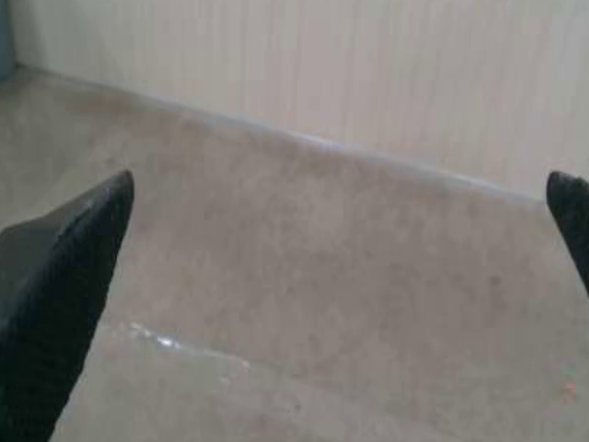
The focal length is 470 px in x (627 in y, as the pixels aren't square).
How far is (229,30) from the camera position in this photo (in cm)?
84.9

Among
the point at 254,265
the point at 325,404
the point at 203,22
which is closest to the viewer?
the point at 325,404

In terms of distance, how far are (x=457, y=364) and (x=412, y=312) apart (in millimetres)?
80

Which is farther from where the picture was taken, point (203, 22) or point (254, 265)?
point (203, 22)

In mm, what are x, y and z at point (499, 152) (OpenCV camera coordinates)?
(365, -92, 832)

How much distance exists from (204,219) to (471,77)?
0.474 m

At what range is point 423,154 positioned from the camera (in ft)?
2.871

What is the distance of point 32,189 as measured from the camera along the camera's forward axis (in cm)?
74.8

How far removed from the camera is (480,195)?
870 millimetres

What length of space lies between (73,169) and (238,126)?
30.7 centimetres

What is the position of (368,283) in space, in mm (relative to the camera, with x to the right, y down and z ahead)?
(106, 68, 687)

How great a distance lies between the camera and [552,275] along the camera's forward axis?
29.15 inches

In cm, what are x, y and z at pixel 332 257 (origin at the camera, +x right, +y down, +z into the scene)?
(5.6, 4.1, 71.4)

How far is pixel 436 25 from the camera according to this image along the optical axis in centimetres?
75.2

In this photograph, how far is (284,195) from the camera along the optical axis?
80.6 cm

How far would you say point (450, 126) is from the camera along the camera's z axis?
2.730 ft

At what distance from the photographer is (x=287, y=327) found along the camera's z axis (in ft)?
2.020

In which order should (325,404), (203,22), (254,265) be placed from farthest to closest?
(203,22) → (254,265) → (325,404)

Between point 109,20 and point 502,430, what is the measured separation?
0.841 meters

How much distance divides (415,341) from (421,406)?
0.079m

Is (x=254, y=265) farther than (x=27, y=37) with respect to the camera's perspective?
No

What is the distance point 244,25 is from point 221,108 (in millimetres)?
150

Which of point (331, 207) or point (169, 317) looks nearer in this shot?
point (169, 317)
